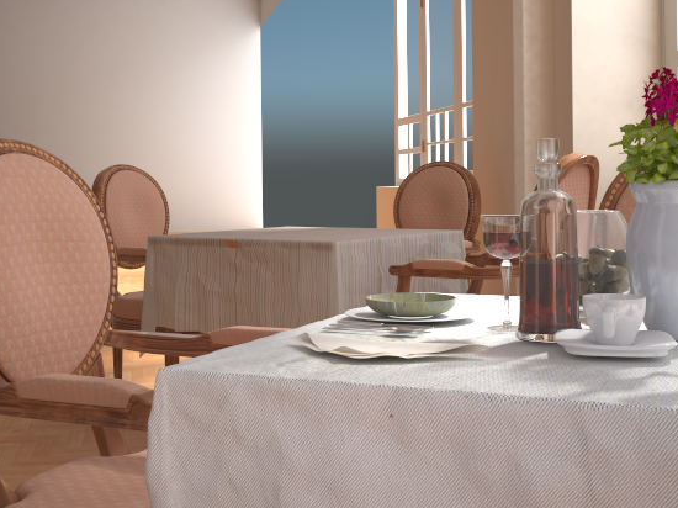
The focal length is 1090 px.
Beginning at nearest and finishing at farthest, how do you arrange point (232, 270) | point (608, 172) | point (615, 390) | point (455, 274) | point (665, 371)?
1. point (615, 390)
2. point (665, 371)
3. point (455, 274)
4. point (232, 270)
5. point (608, 172)

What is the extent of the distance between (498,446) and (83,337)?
3.06 feet

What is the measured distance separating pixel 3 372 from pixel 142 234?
274cm

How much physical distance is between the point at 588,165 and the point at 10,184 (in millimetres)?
2048

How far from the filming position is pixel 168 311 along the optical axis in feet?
11.9

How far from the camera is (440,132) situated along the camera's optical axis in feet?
23.6

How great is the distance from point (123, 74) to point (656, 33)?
14.8 meters

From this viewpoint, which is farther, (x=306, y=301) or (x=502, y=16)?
(x=502, y=16)

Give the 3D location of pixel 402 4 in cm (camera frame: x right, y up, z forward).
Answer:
(47, 187, 812)

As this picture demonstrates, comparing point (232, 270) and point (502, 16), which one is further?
point (502, 16)

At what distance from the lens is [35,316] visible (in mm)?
1595

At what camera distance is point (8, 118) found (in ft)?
58.1

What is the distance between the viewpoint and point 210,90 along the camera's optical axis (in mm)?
18274

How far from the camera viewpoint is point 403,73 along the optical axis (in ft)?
26.7

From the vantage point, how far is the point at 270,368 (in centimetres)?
108

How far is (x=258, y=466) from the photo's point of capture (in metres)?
1.04

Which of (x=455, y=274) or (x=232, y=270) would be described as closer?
(x=455, y=274)

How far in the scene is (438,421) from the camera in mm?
967

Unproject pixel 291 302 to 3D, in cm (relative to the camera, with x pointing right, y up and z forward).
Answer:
(-15, -15, 334)

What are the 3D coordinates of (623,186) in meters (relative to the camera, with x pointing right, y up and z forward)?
(0.55, 0.13, 2.15)

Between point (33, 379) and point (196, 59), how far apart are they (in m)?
17.3

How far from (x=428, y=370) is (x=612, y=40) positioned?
10.9 feet

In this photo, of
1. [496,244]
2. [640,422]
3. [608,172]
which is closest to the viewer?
[640,422]
